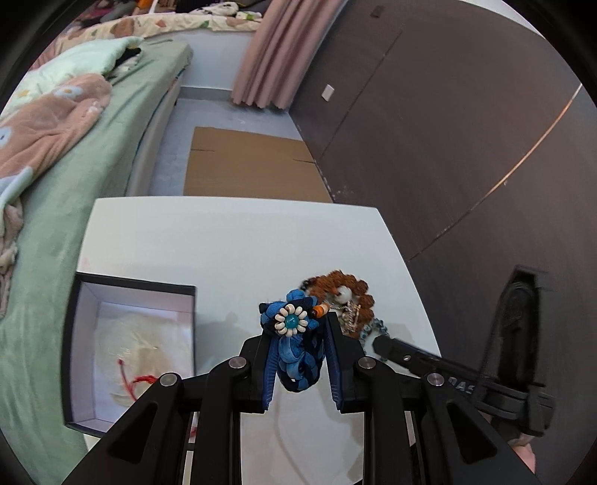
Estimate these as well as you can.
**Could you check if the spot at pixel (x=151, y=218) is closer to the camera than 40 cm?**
yep

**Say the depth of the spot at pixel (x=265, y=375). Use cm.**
7.4 cm

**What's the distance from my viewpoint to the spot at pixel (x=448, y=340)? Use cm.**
56.7 cm

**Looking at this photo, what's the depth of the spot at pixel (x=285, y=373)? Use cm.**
9.6 cm

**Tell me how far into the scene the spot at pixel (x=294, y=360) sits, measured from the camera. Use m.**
0.093 m

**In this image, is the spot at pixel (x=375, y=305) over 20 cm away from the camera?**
yep

